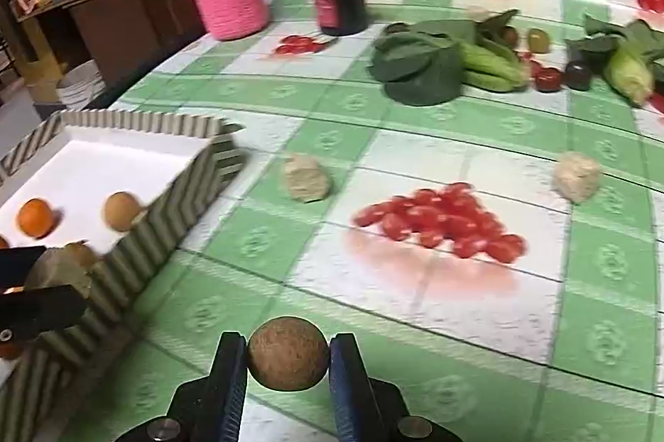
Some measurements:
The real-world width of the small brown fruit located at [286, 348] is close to 0.8 inches.
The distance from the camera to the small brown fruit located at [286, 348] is 4.3 inches.
